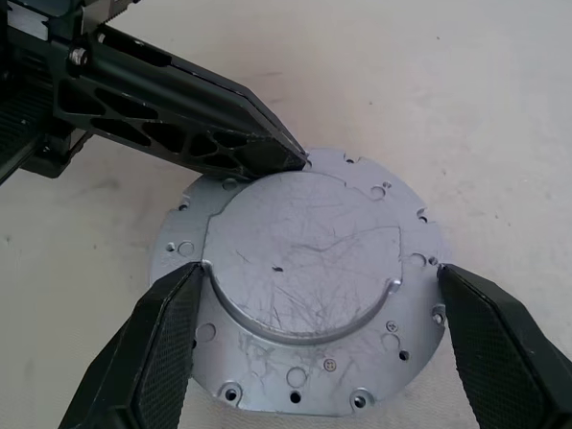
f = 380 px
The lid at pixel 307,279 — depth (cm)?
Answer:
Around 9.9 centimeters.
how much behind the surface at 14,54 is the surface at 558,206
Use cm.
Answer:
Around 8.0 centimeters.
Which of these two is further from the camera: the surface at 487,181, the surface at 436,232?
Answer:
The surface at 487,181.
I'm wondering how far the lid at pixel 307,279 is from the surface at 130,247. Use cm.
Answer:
Around 9.2 centimeters.
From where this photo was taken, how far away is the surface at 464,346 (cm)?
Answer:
Around 8.7 centimeters.
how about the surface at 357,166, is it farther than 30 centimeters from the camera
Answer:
No.
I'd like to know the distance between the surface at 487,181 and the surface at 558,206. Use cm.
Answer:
Around 3.2 centimeters.
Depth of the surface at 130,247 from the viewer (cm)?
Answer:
Around 15.7 centimeters.
